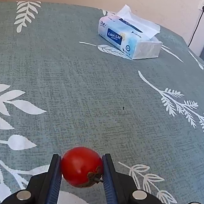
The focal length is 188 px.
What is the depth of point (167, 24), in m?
1.222
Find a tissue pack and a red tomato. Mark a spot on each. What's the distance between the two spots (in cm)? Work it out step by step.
Tissue pack: at (129, 37), depth ~ 34.1 cm
Red tomato: at (80, 166), depth ~ 10.9 cm
Gap in the image plane ~ 20.3 cm
Depth gap = 34.1 - 10.9 = 23.2 cm
Straight-line distance = sqrt(gap in the image plane**2 + depth gap**2) = sqrt(20.3**2 + 23.2**2) = 30.8 cm
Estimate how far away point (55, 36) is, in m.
0.361
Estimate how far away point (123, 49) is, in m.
0.365
